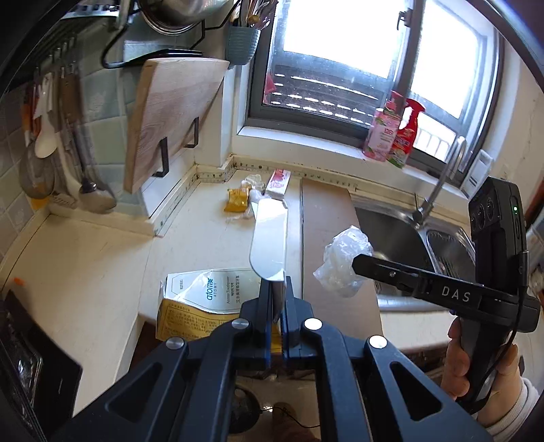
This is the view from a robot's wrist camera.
Question: farther from camera: the leaning cutting board or the point at x=294, y=311? Don't guess: give n/a if it isn't shown.
Answer: the leaning cutting board

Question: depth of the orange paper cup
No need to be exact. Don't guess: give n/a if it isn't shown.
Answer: n/a

Question: how far apart the crumpled white wad at x=253, y=180 and the point at x=278, y=232
No need to be exact. Don't guess: give n/a if it isn't shown.
Answer: about 52 cm

